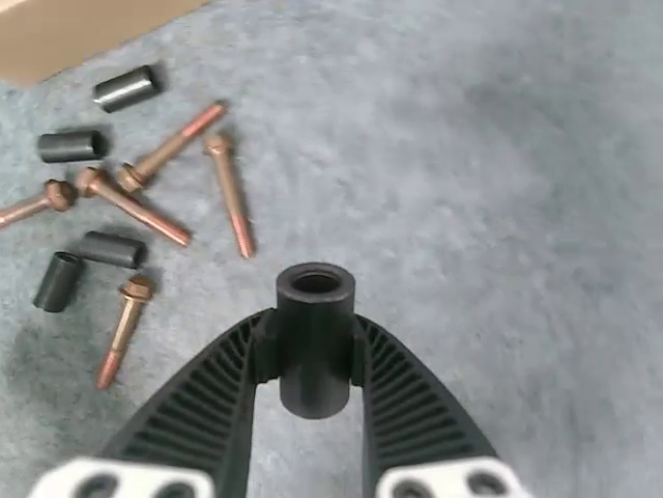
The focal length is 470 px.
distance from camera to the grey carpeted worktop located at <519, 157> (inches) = 10.5
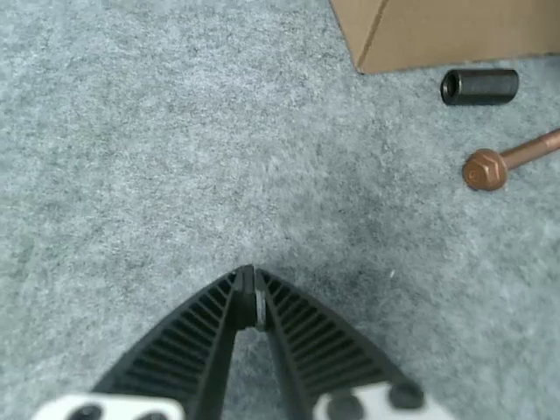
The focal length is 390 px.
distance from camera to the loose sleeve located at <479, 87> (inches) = 8.0
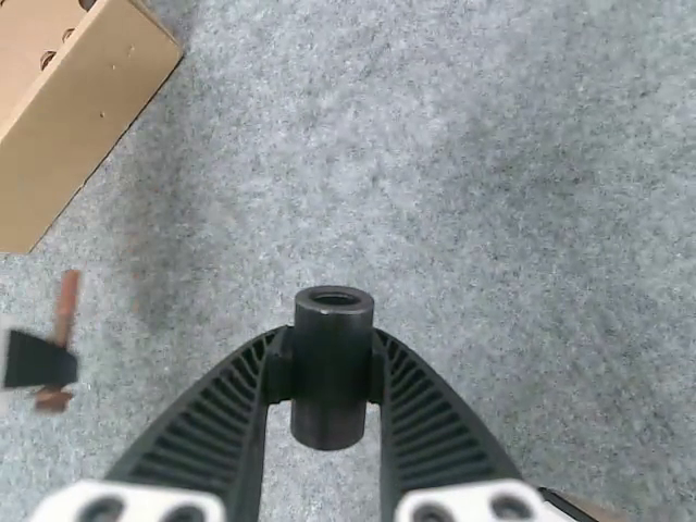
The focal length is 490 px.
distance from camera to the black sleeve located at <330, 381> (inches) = 4.7
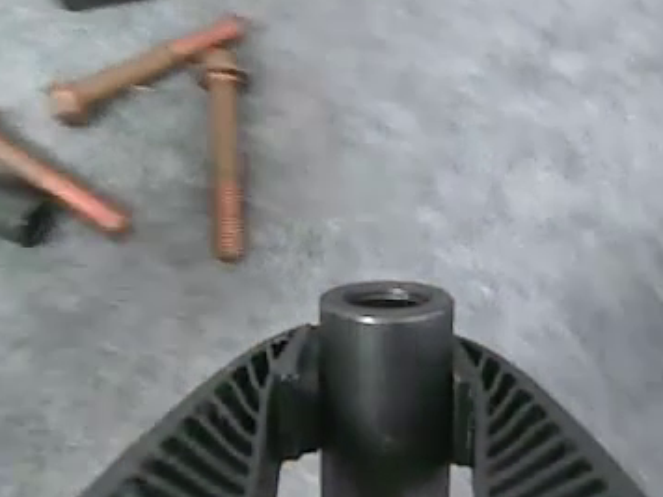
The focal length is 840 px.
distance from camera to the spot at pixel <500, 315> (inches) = 10.7
